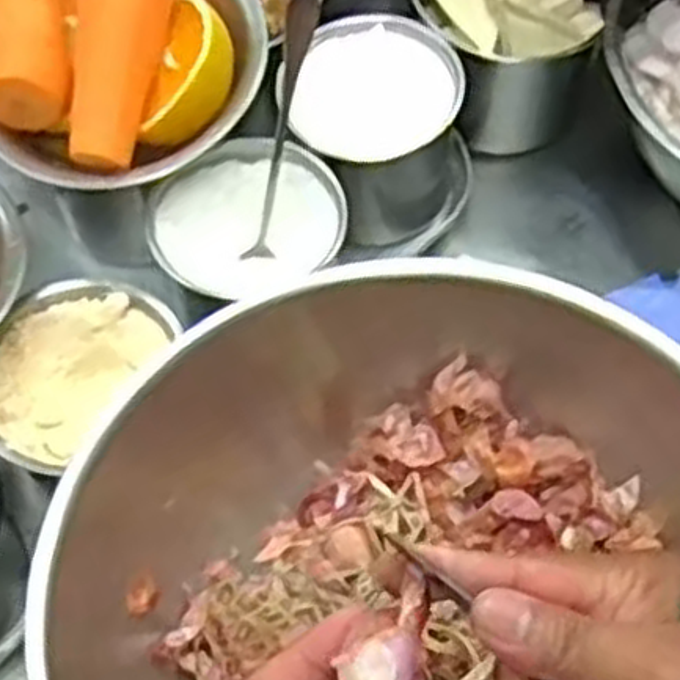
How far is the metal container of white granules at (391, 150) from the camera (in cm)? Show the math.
Edge pixels: (379, 13), (379, 255)
Physical size ≈ 13.4 cm
Size in pixels = 255 - 13 = 242 px
Focal length ≈ 1100 px
Distance = focal length · physical size / size in pixels = 1100 · 13.4 / 242 = 60.9 cm
